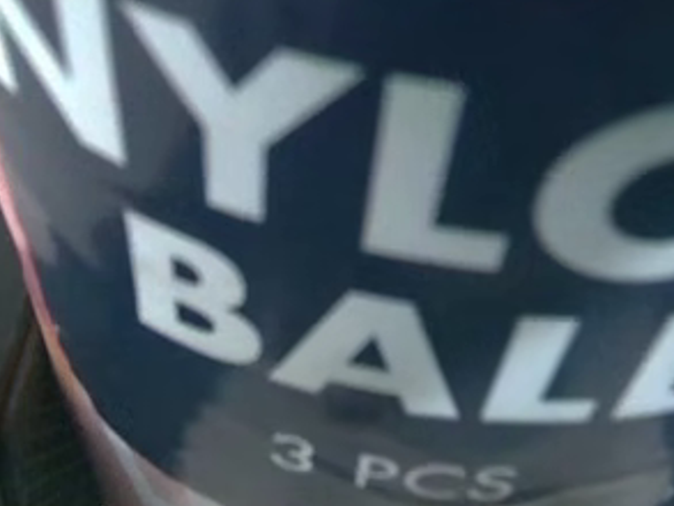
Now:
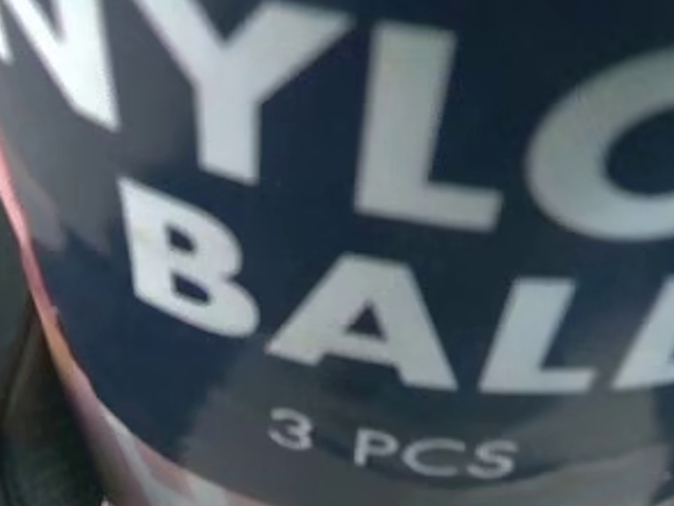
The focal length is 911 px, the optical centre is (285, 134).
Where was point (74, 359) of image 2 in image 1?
on the gripper
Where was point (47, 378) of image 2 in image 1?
on the gripper
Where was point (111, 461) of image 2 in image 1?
on the gripper
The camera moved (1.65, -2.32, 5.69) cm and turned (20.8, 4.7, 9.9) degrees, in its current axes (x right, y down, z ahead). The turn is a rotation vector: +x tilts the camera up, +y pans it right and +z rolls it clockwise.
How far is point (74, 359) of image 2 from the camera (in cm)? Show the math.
In image 1: it moves with the camera, so can't triangulate
Depth ≈ 6.1 cm
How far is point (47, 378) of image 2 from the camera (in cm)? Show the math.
In image 1: it moves with the camera, so can't triangulate
Depth ≈ 6.3 cm
